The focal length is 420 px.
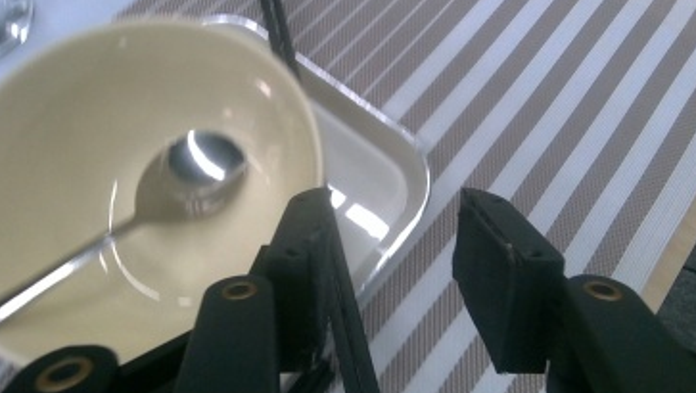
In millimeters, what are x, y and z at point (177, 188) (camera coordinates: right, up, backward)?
(-72, 3, -178)

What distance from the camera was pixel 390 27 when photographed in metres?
0.234

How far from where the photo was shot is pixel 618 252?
19.5 centimetres

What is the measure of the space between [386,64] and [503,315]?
179 mm

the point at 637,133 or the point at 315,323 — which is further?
the point at 637,133

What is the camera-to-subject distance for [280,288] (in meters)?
0.073

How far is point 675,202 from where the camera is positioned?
204 millimetres

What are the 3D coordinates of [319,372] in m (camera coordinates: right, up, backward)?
(-0.012, -0.074, -0.175)

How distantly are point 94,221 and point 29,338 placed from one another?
6.2 cm

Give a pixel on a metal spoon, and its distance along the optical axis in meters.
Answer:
(188, 165), 0.182 meters

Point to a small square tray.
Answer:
(382, 177)

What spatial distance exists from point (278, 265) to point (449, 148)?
0.515ft

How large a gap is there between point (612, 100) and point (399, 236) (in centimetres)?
14.2

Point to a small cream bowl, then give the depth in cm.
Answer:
(48, 135), 15.7 cm

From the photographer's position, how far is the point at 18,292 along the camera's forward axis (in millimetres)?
129

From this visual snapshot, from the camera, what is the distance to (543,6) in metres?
0.241

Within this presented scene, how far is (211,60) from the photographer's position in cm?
16.0

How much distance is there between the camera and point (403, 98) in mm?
220

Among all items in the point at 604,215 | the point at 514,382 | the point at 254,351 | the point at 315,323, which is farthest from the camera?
the point at 604,215

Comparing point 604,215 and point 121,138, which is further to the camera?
point 604,215
